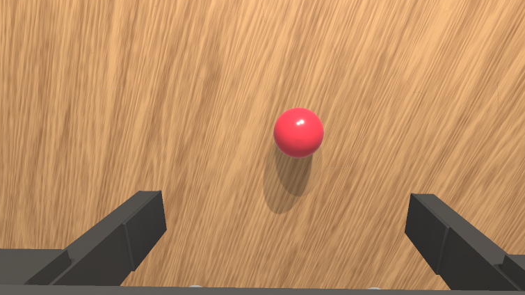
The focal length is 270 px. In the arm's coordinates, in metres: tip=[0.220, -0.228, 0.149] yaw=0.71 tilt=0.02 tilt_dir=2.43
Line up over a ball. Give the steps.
Ball: pixel (298, 133)
Where the gripper would land: (286, 154)
Gap right in the image ≈ 0.008 m
Gap up in the image ≈ 0.019 m
Image right, in the arm's axes = (cos(yaw), sin(yaw)) = (cos(0.71), sin(0.71)) = (0.758, 0.652)
Image up, in the arm's axes = (-sin(yaw), cos(yaw)) = (-0.652, 0.758)
Move = gap right × image right + gap up × image up = 0.008 × (0.758, 0.652) + 0.019 × (-0.652, 0.758) = (-0.006, 0.020) m
Goal = tip + move = (0.220, -0.228) + (-0.006, 0.020) = (0.214, -0.208) m
Distance to move = √((-0.006)² + 0.020²) = 0.021 m
Lined up already (within 0.02 m)? 0.021 ≥ 0.02, so no
